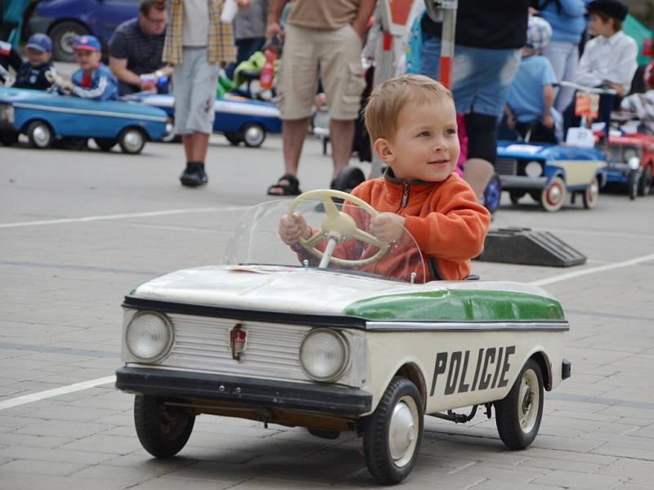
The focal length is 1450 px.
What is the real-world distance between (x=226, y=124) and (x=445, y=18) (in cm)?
1177

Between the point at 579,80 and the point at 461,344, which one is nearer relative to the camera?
the point at 461,344

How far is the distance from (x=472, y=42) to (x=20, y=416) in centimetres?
592

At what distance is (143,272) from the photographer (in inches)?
318

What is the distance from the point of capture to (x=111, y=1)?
28766 millimetres

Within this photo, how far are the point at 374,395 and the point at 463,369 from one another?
0.64m

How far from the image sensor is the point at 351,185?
35.2 feet

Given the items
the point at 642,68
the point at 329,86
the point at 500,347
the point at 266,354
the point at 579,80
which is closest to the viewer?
the point at 266,354

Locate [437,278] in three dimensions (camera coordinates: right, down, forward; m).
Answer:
(0.36, 0.11, 4.76)

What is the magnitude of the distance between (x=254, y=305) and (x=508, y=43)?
21.1 ft

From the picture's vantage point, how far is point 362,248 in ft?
14.8

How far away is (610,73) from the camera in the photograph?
1719 cm

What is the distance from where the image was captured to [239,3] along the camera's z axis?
12750 millimetres

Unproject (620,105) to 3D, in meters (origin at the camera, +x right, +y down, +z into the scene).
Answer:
(3.69, -1.75, 18.17)

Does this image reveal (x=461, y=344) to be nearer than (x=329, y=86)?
Yes

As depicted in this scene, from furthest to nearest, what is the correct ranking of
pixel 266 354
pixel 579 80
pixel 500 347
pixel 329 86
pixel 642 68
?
pixel 642 68 → pixel 579 80 → pixel 329 86 → pixel 500 347 → pixel 266 354

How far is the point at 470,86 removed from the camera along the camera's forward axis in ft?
32.9

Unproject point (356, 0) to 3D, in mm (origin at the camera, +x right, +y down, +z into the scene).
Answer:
(249, -2102, 12414)

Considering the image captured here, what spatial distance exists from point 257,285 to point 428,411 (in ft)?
2.16

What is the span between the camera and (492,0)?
391 inches

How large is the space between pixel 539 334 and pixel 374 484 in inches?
42.7

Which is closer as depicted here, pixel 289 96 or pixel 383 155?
pixel 383 155

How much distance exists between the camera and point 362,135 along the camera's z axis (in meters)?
13.0
